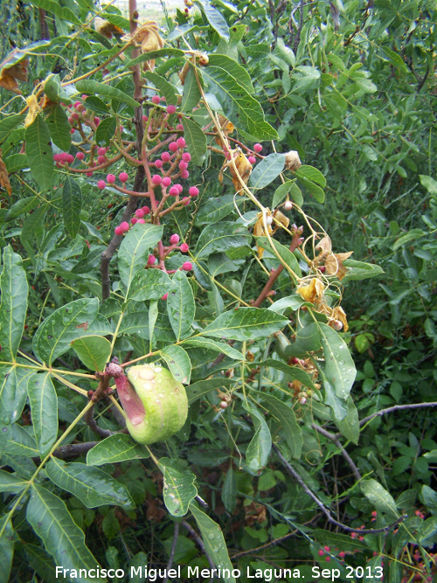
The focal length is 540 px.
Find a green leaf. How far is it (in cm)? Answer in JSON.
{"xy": [88, 484], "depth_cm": 29.4}
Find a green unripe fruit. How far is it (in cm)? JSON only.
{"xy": [153, 404], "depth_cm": 26.5}
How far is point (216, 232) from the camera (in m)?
0.376
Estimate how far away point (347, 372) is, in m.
0.306
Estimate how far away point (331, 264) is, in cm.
34.6
